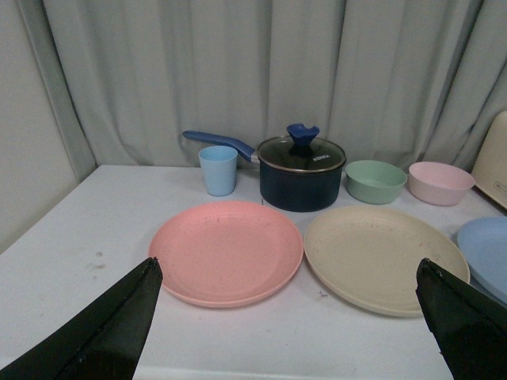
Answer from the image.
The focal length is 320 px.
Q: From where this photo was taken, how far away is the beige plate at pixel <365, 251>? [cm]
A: In this image, the depth of the beige plate at pixel <365, 251> is roughly 48.6cm.
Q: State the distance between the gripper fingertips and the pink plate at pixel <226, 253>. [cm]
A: Right now, the pink plate at pixel <226, 253> is 39.1cm from the gripper tips.
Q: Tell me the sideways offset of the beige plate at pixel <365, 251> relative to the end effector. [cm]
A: Lining my fingers up with the beige plate at pixel <365, 251> takes a sideways move of 16.5cm to the right.
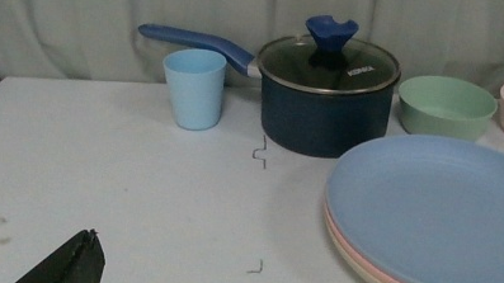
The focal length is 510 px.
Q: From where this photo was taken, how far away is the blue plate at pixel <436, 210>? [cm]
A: In this image, the depth of the blue plate at pixel <436, 210> is roughly 48.8cm.
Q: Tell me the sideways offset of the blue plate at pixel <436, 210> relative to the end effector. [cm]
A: Lining my fingers up with the blue plate at pixel <436, 210> takes a sideways move of 17.1cm to the right.
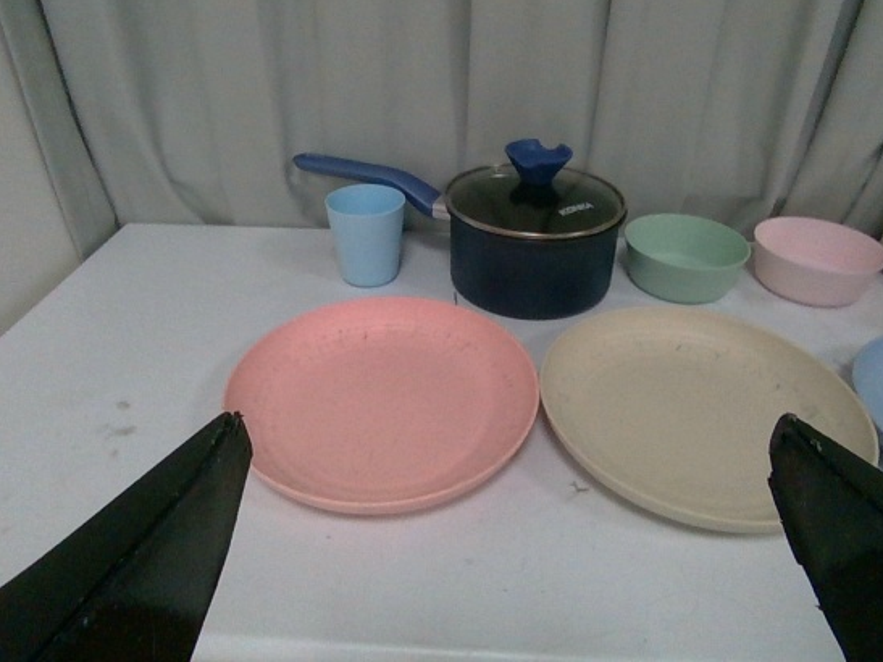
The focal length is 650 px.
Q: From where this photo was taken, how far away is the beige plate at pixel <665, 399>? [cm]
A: In this image, the depth of the beige plate at pixel <665, 399> is roughly 48.6cm.
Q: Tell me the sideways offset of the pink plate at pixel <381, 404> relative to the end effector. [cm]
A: Lining my fingers up with the pink plate at pixel <381, 404> takes a sideways move of 4.9cm to the left.
